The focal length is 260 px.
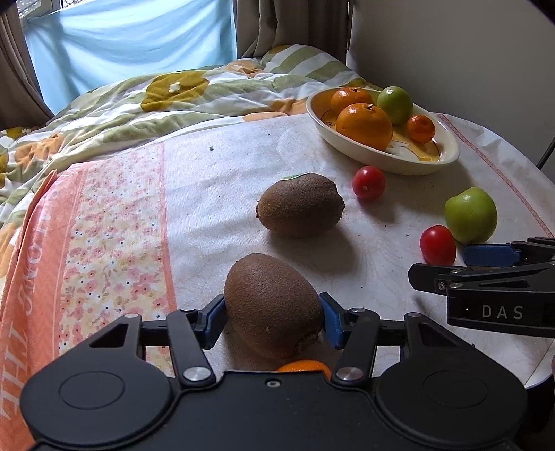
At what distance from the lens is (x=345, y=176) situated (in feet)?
0.81

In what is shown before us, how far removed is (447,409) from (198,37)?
1592 mm

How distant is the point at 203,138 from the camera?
292mm

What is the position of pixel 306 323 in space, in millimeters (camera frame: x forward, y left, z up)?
(122, -16, -40)

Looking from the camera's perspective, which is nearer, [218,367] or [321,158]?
[218,367]

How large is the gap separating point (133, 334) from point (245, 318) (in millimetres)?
60

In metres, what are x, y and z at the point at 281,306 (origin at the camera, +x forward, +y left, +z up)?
(0.123, -0.004, -0.031)

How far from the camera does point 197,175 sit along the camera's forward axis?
0.25m

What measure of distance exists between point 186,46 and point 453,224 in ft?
4.94

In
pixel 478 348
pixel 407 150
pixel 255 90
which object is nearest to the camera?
pixel 478 348

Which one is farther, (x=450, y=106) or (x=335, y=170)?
(x=450, y=106)

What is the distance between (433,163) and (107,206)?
0.33 metres

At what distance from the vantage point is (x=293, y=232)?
185mm

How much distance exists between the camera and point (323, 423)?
45 mm

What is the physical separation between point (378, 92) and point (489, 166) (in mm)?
214

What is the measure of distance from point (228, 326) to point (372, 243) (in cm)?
12.7

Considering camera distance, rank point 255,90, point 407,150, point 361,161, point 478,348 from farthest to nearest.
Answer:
point 255,90, point 407,150, point 361,161, point 478,348

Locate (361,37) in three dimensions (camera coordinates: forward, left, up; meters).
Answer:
(0.991, -0.462, 1.078)

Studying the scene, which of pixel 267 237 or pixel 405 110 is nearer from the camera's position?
pixel 267 237

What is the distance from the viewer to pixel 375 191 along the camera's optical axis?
21.3 centimetres

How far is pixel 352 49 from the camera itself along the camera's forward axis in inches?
43.29

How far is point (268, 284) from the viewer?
5.12 inches

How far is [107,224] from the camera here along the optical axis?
20.8 centimetres
